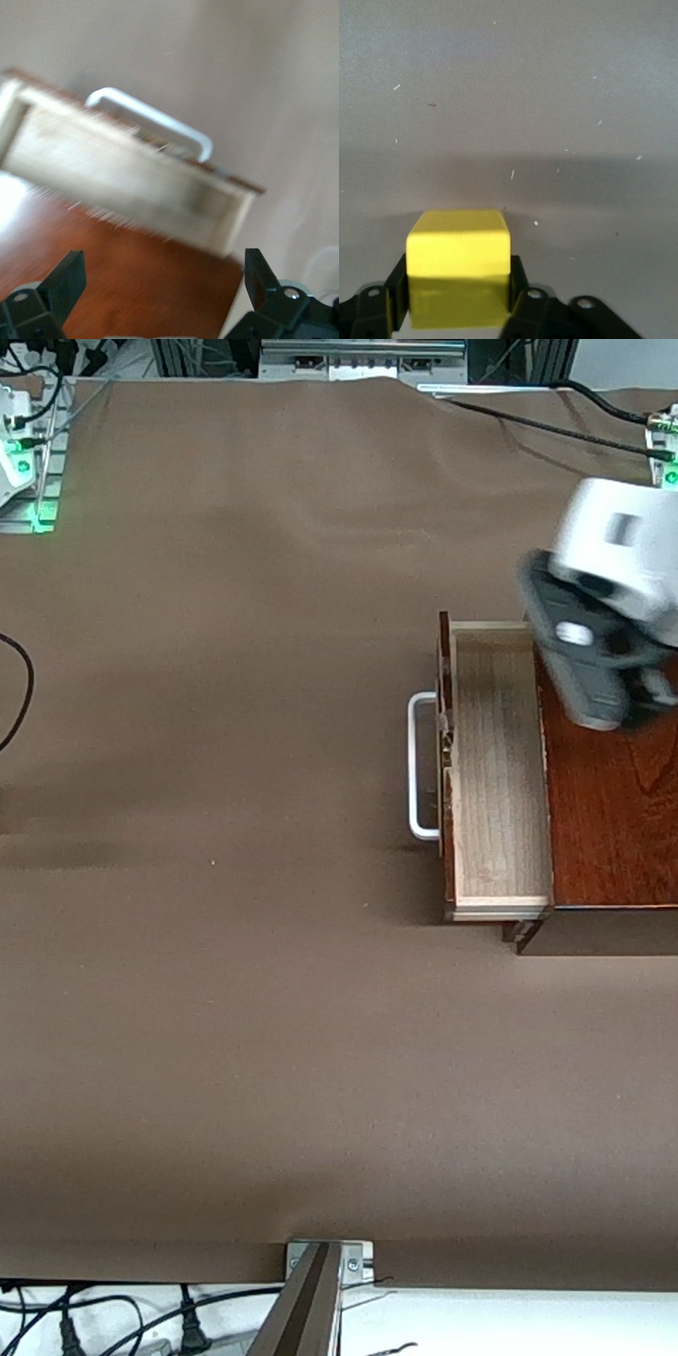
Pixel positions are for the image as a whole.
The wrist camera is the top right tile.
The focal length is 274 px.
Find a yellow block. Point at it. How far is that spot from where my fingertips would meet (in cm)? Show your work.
Where the fingertips would meet: at (463, 269), depth ≈ 16.4 cm
Yellow block: at (458, 266), depth ≈ 13.2 cm
Ahead = object depth - fingertip depth = 13.2 - 16.4 = -3.2 cm
Right of the fingertips ≈ 0.0 cm
Down from the fingertips ≈ -1.4 cm
Straight-line distance = √(ahead² + right² + down²) = √((-3.2)² + 0.0² + (-1.4)²) = 3.5 cm
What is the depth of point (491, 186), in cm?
17.6
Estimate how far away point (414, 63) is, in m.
0.16
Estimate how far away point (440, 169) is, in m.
0.17
